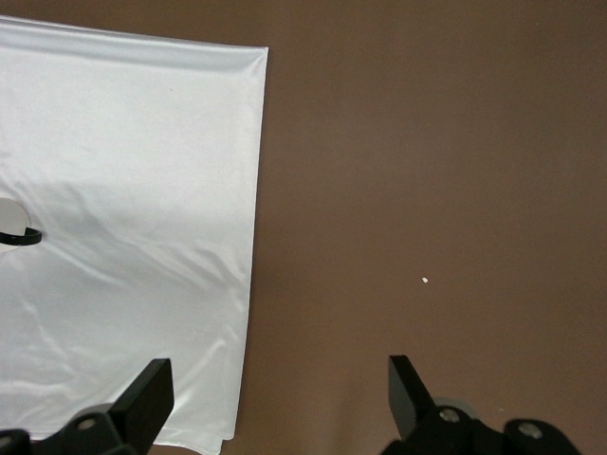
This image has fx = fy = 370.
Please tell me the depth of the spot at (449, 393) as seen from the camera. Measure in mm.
Roughly 672mm from the viewpoint.
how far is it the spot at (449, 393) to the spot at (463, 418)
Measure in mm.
Best guess: 661mm.
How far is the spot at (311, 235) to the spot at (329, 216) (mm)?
About 44mm, straight-line.
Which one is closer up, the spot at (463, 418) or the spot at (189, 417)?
The spot at (463, 418) is closest.
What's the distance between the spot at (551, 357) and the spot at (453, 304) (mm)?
218mm
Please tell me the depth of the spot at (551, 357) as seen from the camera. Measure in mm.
670mm or so.
